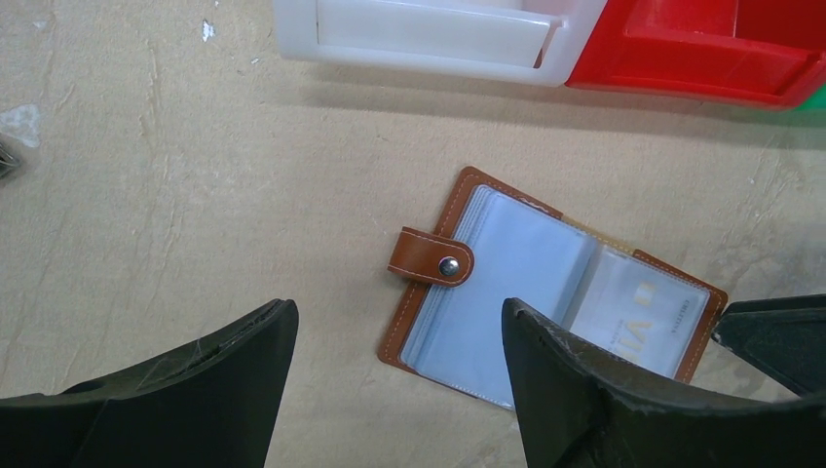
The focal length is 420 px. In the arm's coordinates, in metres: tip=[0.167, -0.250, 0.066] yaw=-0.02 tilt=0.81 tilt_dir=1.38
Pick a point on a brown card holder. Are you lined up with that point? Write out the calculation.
Brown card holder: at (423, 249)
Going straight down, the gripper lands at: (382, 285)
Error right in the picture: about 0.016 m
Error up in the picture: about 0.018 m
Picture right, in the arm's axes = (cos(yaw), sin(yaw)) = (cos(-0.02), sin(-0.02)) = (1.000, -0.020)
Picture up, in the arm's axes = (-sin(yaw), cos(yaw)) = (0.020, 1.000)
Move = error right * picture right + error up * picture up = 0.016 * (1.000, -0.020) + 0.018 * (0.020, 1.000) = (0.016, 0.018) m
New position = tip + move = (0.167, -0.250) + (0.016, 0.018) = (0.183, -0.232) m
Length of the move = sqrt(0.016^2 + 0.018^2) = 0.024 m
Lined up (within 0.02 m)? 0.024 >= 0.02, so no
